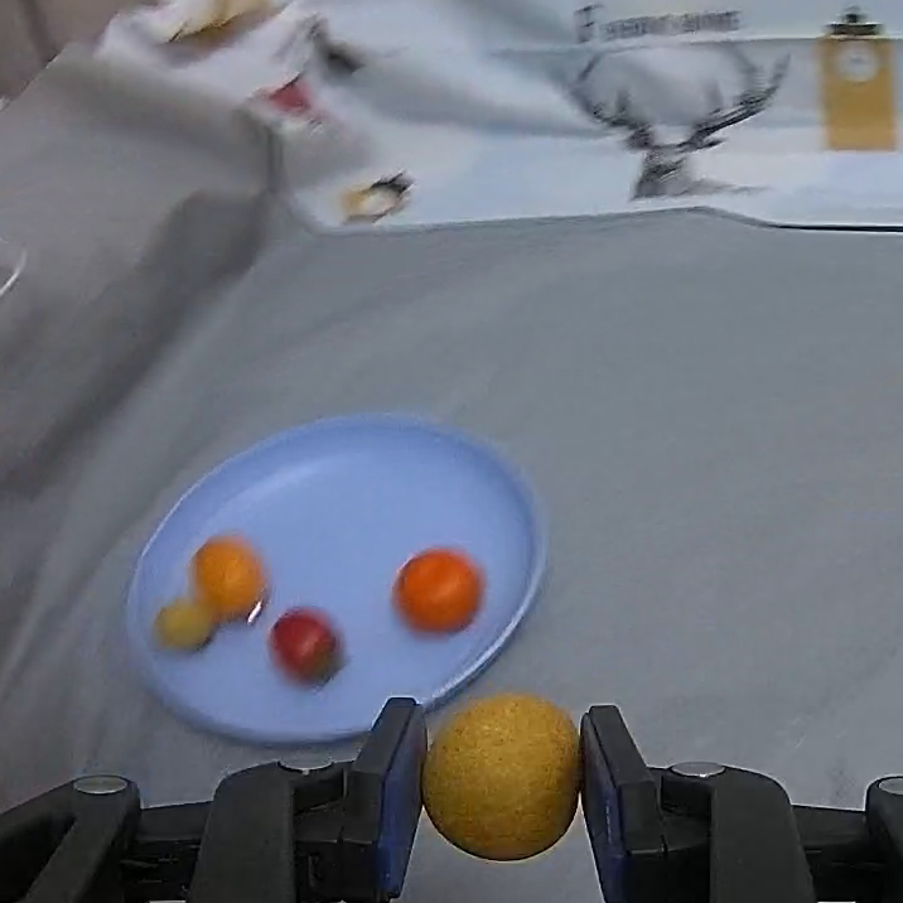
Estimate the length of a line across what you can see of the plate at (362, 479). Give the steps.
Physical size ≈ 19.5 cm
Edges: (134, 658), (535, 499)
Size in pixels = √((535 - 134)² + (658 - 499)²) = 431 px
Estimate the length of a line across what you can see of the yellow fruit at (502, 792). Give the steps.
Physical size ≈ 2.4 cm
Edges: (502, 695), (502, 862)
Size in pixels = 862 - 695 = 167 px
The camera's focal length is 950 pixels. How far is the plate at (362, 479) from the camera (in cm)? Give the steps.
Distance from the camera = focal length · physical size / size in pixels = 950 · 19.5 / 431 = 43.0 cm
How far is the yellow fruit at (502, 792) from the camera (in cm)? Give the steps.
Distance from the camera = focal length · physical size / size in pixels = 950 · 2.4 / 167 = 13.7 cm
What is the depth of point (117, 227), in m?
0.52
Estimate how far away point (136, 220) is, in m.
0.53
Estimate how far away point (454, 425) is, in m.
0.52
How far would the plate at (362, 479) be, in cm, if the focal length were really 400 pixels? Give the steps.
Distance from the camera = focal length · physical size / size in pixels = 400 · 19.5 / 431 = 18.1 cm
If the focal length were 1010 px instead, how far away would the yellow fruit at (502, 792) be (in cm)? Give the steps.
Distance from the camera = focal length · physical size / size in pixels = 1010 · 2.4 / 167 = 14.5 cm
